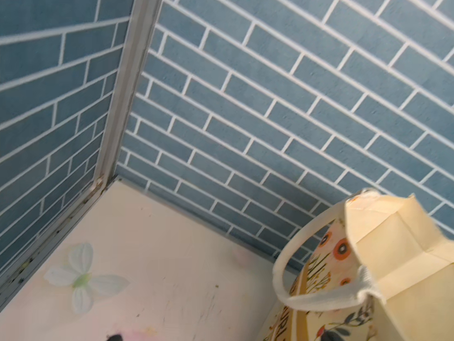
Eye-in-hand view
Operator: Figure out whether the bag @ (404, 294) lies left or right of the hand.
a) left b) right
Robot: b
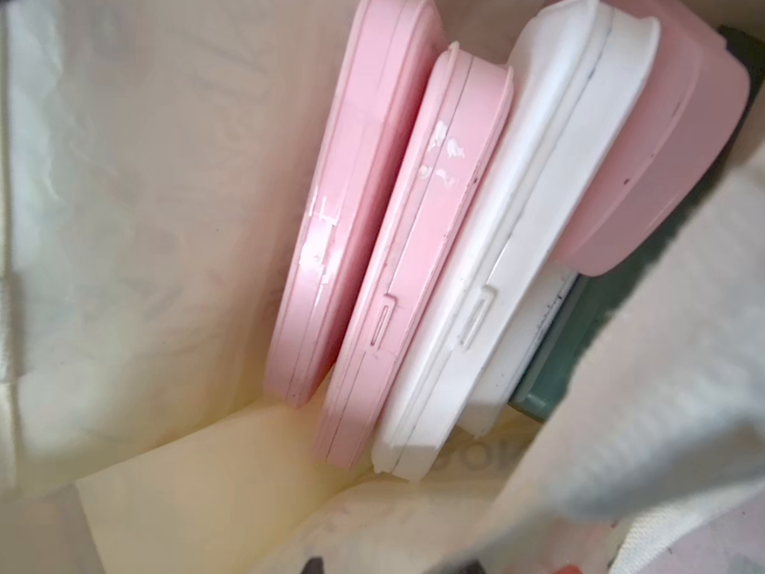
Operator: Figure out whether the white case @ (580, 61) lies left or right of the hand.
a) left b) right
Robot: b
